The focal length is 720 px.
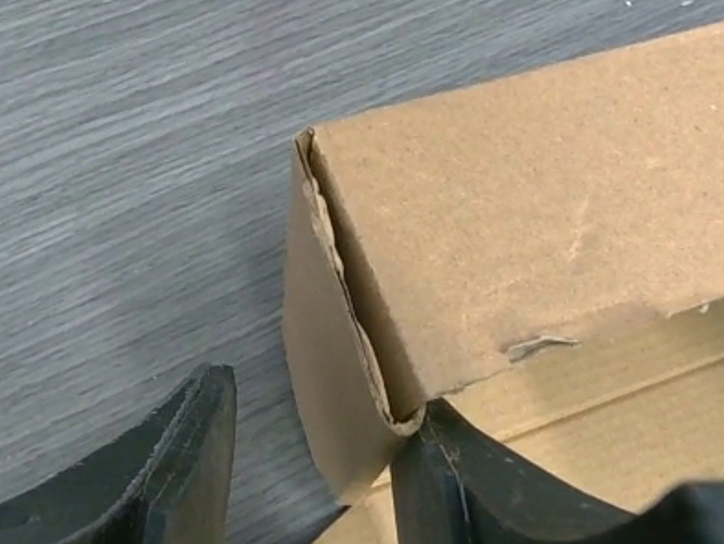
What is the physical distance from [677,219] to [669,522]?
90mm

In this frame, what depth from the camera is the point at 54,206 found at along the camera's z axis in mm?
195

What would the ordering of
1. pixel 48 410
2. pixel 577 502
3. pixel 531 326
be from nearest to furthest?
pixel 577 502
pixel 531 326
pixel 48 410

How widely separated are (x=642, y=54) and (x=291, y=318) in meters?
0.089

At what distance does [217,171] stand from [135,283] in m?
0.040

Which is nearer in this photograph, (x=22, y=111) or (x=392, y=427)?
(x=392, y=427)

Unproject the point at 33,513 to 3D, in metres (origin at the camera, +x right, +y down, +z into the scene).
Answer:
(-0.035, 0.026, 0.074)

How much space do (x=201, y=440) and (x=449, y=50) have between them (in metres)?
0.165

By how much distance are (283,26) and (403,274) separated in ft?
0.451

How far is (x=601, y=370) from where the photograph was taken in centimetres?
20.8

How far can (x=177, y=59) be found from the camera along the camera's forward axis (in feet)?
0.698

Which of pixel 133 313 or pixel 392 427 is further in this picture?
pixel 133 313

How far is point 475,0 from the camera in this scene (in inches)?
9.33

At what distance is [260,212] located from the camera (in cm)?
20.5

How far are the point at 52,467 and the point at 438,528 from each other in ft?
0.417

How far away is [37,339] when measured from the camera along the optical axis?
0.185 m

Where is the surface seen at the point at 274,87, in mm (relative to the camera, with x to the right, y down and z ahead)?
(-26, -55, 216)

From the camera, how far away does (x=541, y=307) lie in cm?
11.1

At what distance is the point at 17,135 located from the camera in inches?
7.80

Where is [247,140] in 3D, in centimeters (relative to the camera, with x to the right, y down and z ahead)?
(-3.4, -3.8, 21.0)

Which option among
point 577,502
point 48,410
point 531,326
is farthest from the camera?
point 48,410

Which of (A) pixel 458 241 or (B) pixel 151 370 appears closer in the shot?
(A) pixel 458 241

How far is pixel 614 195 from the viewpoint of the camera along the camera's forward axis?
120mm
